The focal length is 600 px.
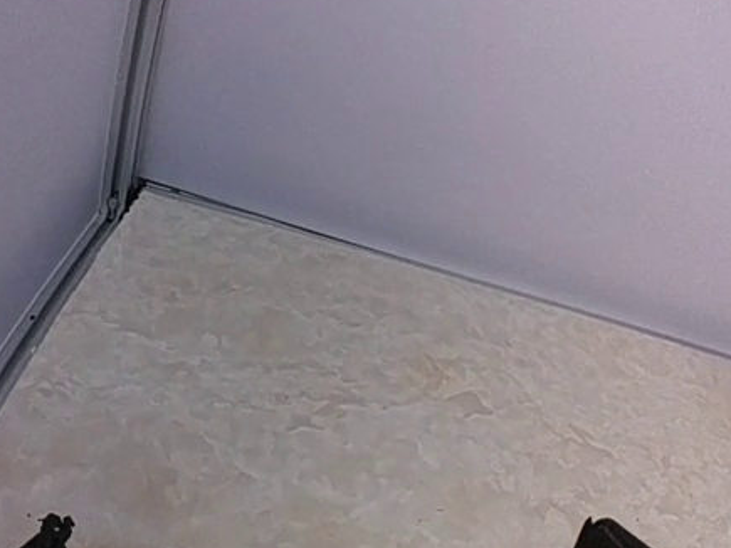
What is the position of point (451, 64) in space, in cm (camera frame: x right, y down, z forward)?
(8.6, -20.4, 55.4)

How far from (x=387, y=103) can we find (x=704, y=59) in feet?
1.156

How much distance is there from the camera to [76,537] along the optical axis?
0.274m

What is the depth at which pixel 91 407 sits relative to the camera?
348mm

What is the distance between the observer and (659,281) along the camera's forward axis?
0.692 metres

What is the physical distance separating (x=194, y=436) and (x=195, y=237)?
0.233m

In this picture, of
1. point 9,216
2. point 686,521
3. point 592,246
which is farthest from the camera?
point 592,246

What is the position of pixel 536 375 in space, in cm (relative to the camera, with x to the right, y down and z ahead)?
(16.2, 9.5, 54.1)

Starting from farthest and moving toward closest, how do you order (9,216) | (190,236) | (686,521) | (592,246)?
(592,246)
(190,236)
(686,521)
(9,216)

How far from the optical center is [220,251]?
0.539m

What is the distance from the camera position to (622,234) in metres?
0.655

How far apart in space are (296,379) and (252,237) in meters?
0.187

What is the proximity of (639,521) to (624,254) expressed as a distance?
1.133ft

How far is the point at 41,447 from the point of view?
30.9 centimetres

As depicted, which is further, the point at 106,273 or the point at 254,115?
the point at 254,115

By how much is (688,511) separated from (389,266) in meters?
0.381

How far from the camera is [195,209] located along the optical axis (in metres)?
0.582

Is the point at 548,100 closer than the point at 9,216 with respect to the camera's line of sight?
No

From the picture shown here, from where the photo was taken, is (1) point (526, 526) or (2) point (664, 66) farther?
(2) point (664, 66)

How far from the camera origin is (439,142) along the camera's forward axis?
59.8 centimetres

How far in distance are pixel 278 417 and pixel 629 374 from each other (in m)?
0.398

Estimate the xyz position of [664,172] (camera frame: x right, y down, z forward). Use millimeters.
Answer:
(342, -114, 613)

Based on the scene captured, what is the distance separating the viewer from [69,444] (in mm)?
320
